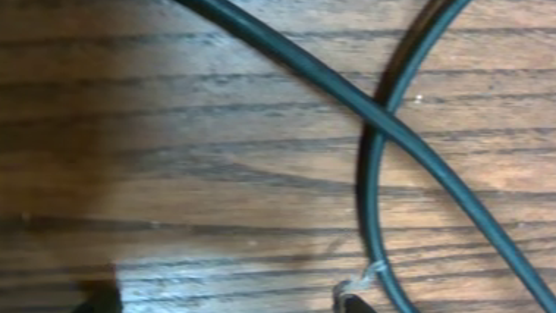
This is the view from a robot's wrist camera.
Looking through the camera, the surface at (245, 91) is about 0.094 m away.
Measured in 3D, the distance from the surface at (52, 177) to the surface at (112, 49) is 0.026 m.
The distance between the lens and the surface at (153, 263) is 0.097 m.
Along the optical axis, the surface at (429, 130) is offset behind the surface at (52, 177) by 0.027 m.
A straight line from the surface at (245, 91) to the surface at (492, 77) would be 0.059 m long.
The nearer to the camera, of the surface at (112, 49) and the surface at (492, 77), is the surface at (112, 49).
